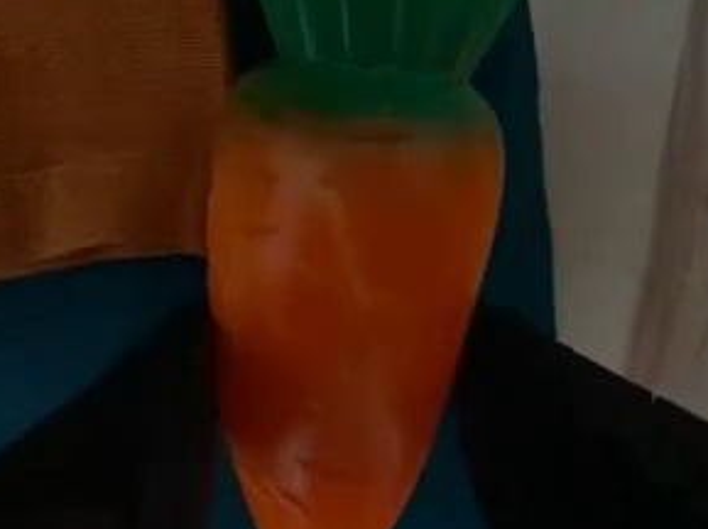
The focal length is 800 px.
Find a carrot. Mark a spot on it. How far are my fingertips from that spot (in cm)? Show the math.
Where the fingertips would meet: pixel (338, 345), depth ≈ 11.0 cm
Carrot: pixel (349, 248), depth ≈ 8.5 cm
Ahead = object depth - fingertip depth = 8.5 - 11.0 = -2.5 cm
Right of the fingertips ≈ -0.1 cm
Down from the fingertips ≈ -1.5 cm
Total distance = sqrt(ahead^2 + right^2 + down^2) = sqrt((-2.5)^2 + (-0.1)^2 + (-1.5)^2) = 2.9 cm
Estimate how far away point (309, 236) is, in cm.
8.6
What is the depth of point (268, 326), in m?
0.091
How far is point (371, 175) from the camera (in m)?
0.084
